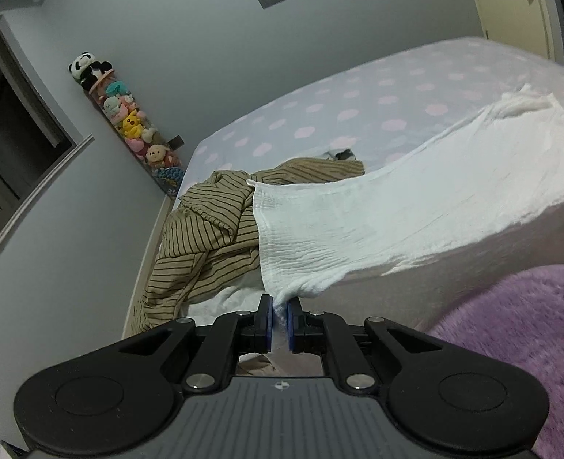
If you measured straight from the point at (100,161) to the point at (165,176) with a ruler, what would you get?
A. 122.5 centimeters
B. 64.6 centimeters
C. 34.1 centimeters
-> B. 64.6 centimeters
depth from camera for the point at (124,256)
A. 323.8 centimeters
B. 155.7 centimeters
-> B. 155.7 centimeters
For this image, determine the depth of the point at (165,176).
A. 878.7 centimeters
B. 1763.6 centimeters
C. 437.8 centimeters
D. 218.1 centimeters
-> D. 218.1 centimeters
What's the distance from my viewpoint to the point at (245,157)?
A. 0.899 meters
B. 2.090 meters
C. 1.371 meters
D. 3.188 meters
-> A. 0.899 meters
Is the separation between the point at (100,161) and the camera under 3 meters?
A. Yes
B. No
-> A. Yes
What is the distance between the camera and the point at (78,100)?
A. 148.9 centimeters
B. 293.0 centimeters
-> A. 148.9 centimeters
